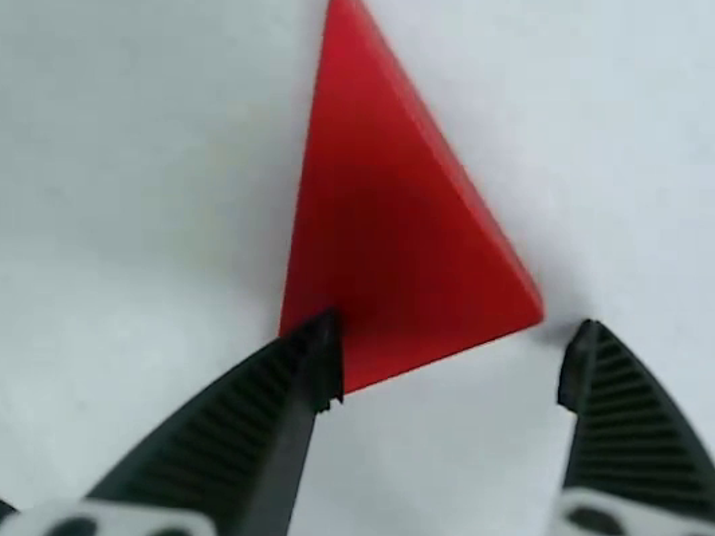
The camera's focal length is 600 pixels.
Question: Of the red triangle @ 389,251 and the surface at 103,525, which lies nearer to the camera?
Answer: The surface at 103,525, by the look of it.

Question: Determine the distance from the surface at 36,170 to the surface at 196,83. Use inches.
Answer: Roughly 1.8 inches in a straight line.

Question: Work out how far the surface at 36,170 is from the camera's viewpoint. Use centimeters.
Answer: Its depth is about 13.6 centimeters.

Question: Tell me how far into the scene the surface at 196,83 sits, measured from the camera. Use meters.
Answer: 0.117 meters.

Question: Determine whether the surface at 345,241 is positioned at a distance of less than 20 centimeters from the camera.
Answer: Yep

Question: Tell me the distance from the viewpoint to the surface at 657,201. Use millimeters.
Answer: Close to 111 millimeters.

